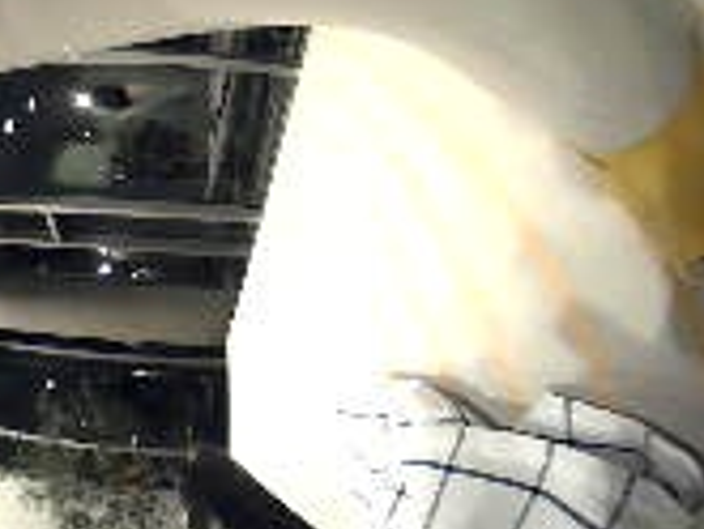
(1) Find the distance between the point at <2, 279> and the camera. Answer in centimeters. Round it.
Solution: 170
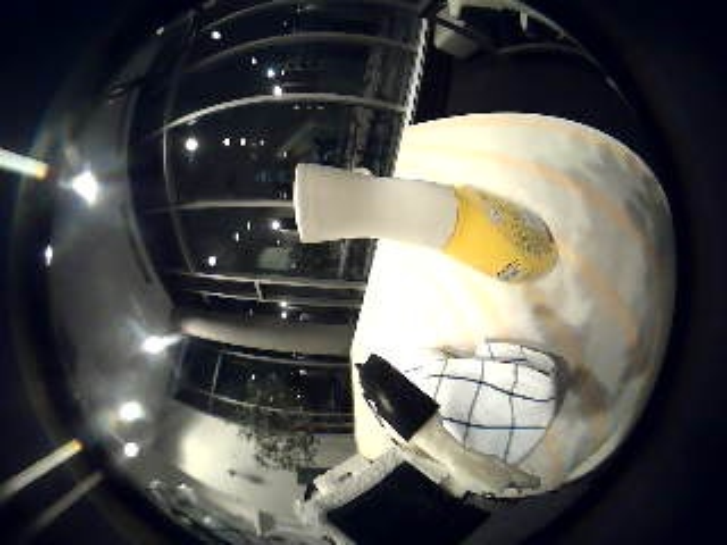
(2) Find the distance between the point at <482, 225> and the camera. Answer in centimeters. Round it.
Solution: 10
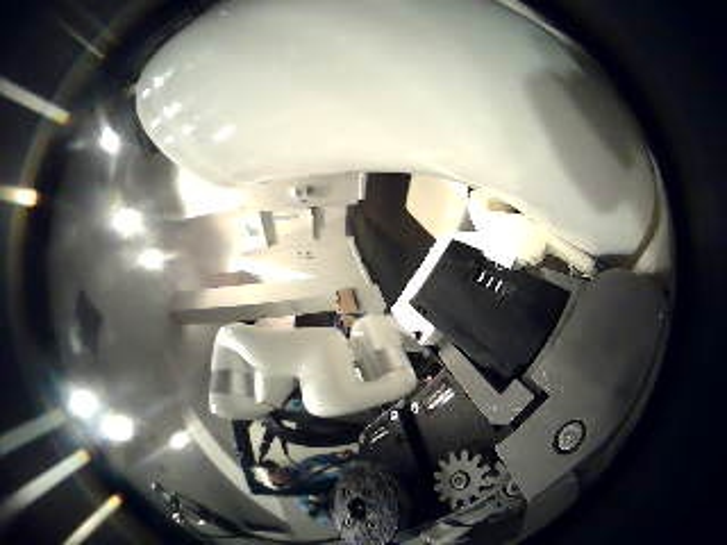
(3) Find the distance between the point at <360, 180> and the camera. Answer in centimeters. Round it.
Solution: 299
